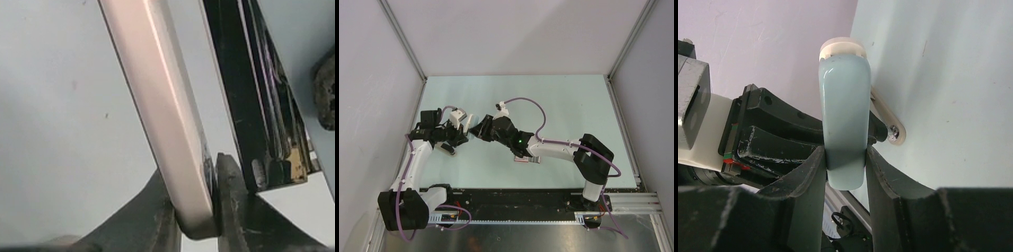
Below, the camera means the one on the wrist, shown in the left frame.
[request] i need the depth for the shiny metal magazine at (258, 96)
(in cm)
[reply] 10.7 centimeters
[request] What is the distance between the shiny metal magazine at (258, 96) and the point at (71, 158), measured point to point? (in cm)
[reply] 18.6 centimeters
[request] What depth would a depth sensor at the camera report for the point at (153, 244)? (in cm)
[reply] 7.1 centimeters
